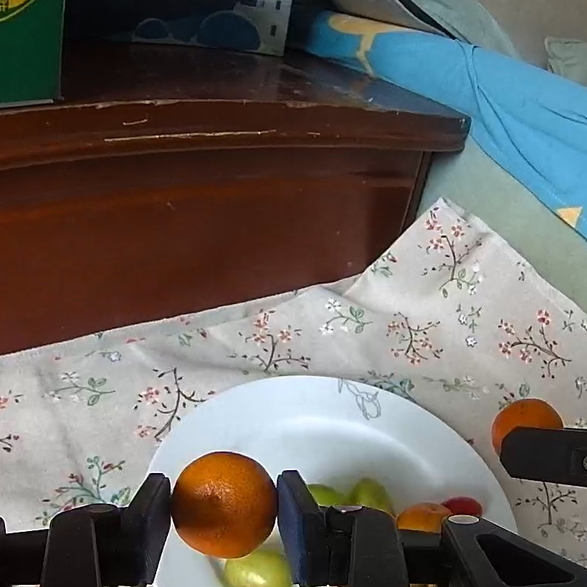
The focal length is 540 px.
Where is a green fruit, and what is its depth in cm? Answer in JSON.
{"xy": [260, 574], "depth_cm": 22.1}
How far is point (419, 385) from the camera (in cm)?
35.9
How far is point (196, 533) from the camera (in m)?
0.14
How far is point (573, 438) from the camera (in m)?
0.15
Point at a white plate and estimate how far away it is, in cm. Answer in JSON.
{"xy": [340, 431], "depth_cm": 31.9}
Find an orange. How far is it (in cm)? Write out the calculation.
Location: (224, 499)
Edge pixels: (207, 555), (241, 454)
Size in pixels = sqrt((241 - 207)^2 + (555 - 454)^2) = 107 px
Physical size ≈ 3.1 cm
Distance = focal length * physical size / size in pixels = 540 * 3.1 / 107 = 15.6 cm
